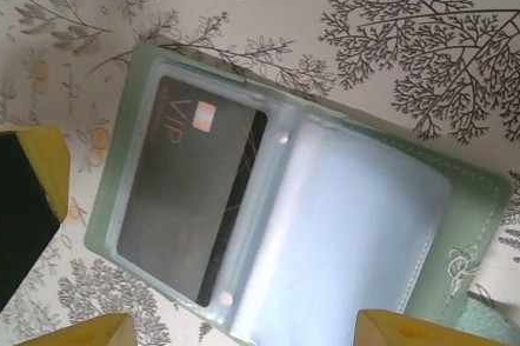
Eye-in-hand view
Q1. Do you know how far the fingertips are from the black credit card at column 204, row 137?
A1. 10.5 centimetres.

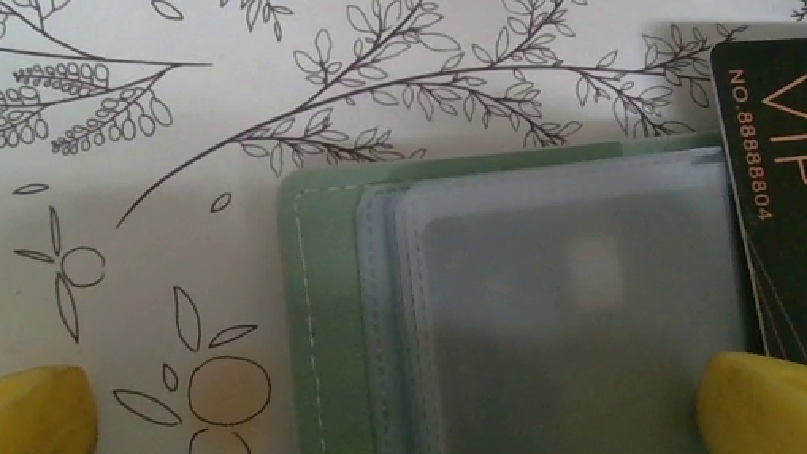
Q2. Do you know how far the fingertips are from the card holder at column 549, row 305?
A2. 2.6 centimetres.

